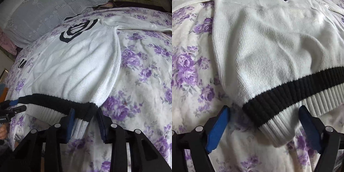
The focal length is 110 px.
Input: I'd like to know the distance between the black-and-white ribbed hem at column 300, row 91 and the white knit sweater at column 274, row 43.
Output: 2.9in.
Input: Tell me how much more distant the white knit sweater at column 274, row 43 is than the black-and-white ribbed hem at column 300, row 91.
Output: 1.2in.
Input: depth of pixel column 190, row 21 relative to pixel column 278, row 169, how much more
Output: 2.6in.
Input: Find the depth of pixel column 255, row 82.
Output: 4.2in.
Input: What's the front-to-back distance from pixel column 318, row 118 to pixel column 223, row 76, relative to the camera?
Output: 1.3in.
